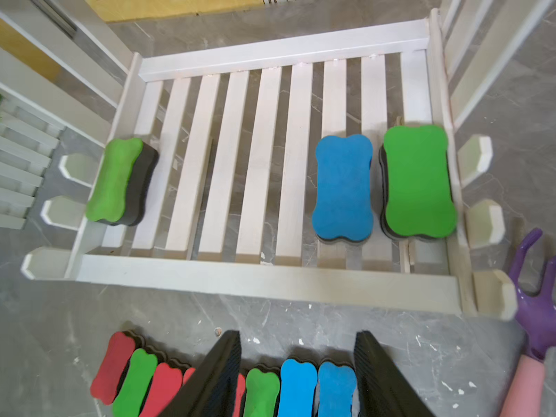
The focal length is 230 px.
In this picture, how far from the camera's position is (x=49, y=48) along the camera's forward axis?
0.612 ft

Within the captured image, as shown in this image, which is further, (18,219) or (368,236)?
(18,219)

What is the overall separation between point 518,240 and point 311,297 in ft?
0.867

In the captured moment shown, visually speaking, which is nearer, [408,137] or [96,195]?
[408,137]

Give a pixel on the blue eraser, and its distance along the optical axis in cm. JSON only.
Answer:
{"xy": [343, 188], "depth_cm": 15.5}

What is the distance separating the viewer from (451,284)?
130 millimetres

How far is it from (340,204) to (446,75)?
4.81 inches

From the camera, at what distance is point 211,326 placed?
0.304m

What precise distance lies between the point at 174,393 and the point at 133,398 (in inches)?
2.33

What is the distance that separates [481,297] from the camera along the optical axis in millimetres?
116

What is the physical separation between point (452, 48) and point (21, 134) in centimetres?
61.9

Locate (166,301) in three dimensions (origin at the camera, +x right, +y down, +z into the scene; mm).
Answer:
(-149, 118, 329)

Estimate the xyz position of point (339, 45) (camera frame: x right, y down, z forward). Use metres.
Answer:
(0.055, -0.135, 0.206)

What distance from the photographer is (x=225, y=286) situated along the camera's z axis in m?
0.167

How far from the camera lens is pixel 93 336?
342mm

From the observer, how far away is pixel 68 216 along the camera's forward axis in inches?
7.82

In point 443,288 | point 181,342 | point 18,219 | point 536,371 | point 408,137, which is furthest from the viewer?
point 18,219

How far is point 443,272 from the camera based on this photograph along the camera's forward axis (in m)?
0.140
